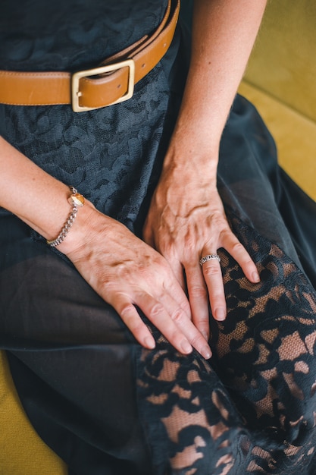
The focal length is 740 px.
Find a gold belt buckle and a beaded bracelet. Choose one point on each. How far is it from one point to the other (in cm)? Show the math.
Gold belt buckle: pixel (101, 71), depth ≈ 64.0 cm
Beaded bracelet: pixel (72, 216), depth ≈ 68.4 cm
Offset across the image ≈ 12.7 cm
Depth offset = 68.4 − 64.0 = 4.4 cm
Total distance = √(offset across the image² + depth offset²) = √(12.7² + 4.4²) = 13.4 cm
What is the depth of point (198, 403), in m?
0.614
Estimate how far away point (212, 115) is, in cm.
77.3
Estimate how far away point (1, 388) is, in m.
0.712
